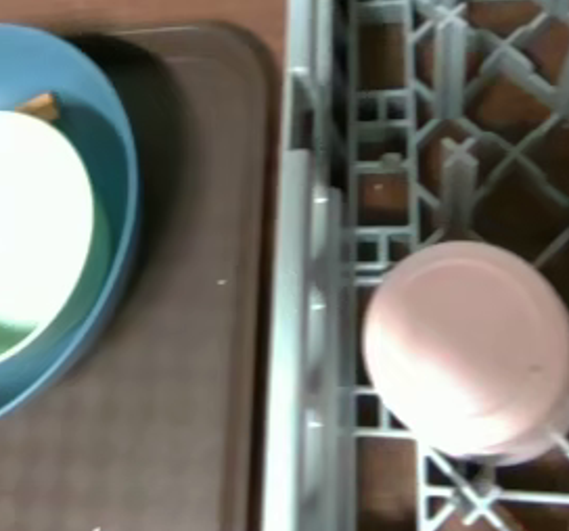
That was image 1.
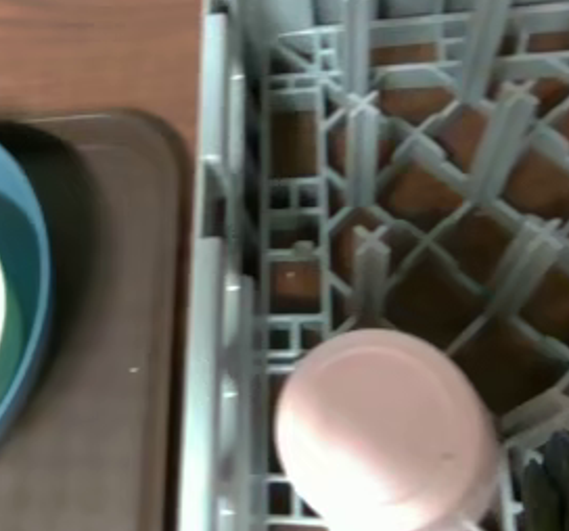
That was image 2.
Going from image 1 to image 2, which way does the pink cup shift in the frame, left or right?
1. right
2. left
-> 2
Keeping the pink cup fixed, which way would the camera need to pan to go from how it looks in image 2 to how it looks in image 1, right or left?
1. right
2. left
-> 2
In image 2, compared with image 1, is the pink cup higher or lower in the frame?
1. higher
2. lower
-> 2
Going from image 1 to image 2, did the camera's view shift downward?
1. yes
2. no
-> 2
